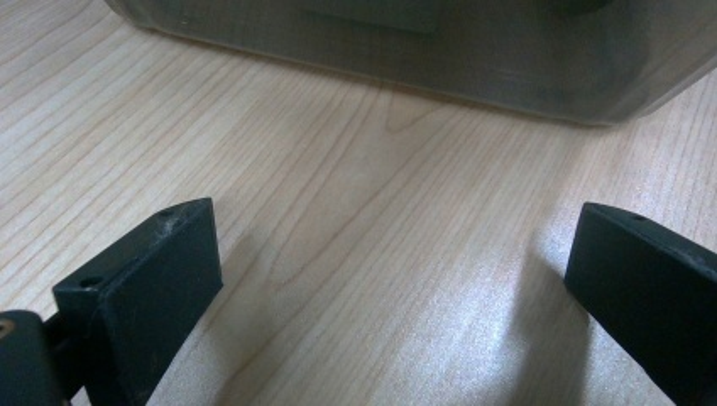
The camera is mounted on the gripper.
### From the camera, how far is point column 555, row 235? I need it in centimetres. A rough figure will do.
10cm

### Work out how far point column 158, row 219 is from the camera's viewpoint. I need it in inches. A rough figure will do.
3in

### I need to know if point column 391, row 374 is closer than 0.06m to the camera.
Nope

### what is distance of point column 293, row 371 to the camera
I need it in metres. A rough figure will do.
0.09m

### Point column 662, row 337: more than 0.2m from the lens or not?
Nope

